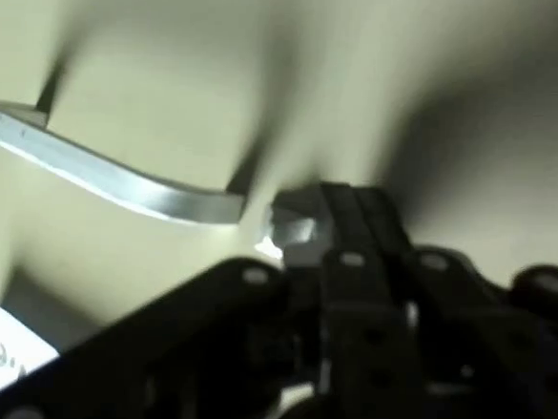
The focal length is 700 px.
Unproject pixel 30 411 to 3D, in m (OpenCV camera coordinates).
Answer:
(-0.031, 0.025, 0.087)

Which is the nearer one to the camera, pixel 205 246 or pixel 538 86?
pixel 538 86

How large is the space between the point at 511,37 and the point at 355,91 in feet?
0.14

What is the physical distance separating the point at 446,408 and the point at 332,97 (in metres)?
0.12

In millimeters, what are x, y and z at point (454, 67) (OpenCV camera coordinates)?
(44, -37, 182)

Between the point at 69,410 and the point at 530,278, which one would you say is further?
the point at 530,278

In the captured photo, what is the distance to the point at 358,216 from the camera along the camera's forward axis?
5.95 inches

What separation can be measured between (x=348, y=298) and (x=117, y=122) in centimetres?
16.1

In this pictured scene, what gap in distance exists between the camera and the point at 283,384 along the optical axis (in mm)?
129

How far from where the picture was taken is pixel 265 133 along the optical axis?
0.21 m

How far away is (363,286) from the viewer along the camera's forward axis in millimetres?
121

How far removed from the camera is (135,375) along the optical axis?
9.5cm

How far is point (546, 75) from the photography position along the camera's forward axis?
0.17 meters

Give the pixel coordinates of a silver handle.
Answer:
[113, 176]

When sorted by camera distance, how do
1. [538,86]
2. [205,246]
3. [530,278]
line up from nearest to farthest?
1. [530,278]
2. [538,86]
3. [205,246]

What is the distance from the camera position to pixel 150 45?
0.24m

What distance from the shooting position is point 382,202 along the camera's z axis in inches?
6.24

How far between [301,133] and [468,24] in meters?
0.06
